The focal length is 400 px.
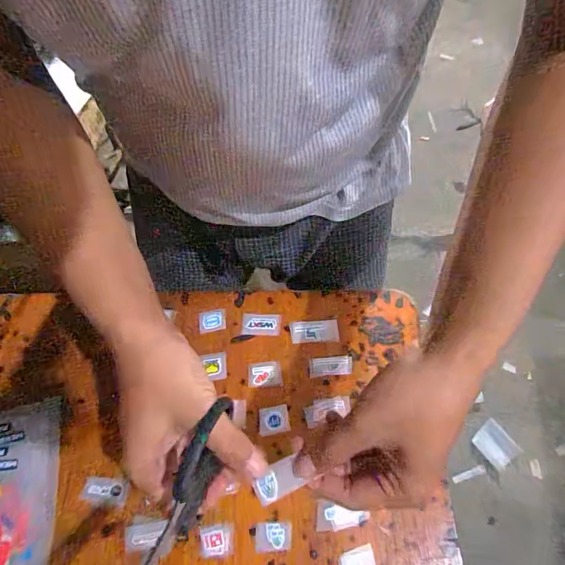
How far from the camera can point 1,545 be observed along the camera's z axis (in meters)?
0.39

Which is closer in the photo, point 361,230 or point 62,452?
point 62,452

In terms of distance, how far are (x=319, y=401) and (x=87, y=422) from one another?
254 millimetres

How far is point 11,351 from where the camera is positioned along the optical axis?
48.4 centimetres

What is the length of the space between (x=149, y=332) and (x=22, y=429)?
0.27 metres

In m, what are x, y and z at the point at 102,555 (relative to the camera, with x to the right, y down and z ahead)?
(-0.170, 0.258, 0.381)

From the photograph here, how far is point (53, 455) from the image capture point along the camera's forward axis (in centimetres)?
42.4

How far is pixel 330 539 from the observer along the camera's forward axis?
15.07 inches

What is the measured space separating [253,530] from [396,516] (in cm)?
13.9

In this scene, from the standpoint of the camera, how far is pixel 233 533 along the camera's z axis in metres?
0.39

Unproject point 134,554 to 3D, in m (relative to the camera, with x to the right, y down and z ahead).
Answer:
(-0.140, 0.258, 0.381)

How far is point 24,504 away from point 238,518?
0.708 feet

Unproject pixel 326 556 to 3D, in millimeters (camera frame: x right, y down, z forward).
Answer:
(41, 257, 377)

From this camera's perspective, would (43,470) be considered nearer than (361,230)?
Yes

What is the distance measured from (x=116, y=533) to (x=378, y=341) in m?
0.34

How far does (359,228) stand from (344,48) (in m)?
0.28

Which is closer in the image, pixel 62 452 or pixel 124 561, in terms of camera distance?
pixel 124 561

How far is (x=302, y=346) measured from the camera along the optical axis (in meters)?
0.47

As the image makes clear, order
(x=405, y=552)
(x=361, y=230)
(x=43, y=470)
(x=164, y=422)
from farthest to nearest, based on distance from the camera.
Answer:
1. (x=361, y=230)
2. (x=43, y=470)
3. (x=405, y=552)
4. (x=164, y=422)

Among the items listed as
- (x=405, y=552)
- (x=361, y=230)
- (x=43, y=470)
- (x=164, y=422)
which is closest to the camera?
(x=164, y=422)

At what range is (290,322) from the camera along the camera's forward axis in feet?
1.61

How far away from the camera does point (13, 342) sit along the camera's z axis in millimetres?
490

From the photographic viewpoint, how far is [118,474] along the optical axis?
418 mm
